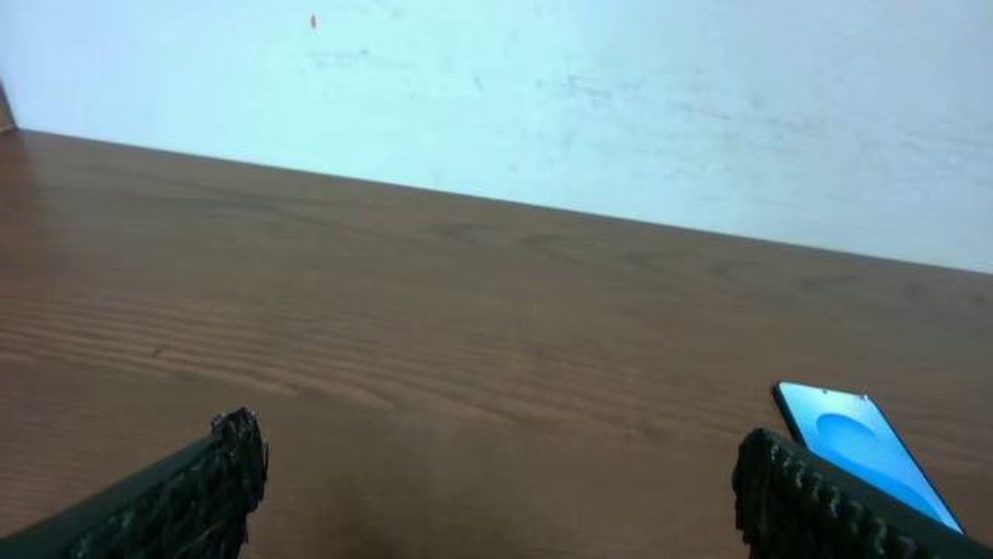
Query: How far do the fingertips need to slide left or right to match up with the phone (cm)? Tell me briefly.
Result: Maybe 24 cm right.
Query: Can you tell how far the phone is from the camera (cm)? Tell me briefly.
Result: Depth: 35 cm.
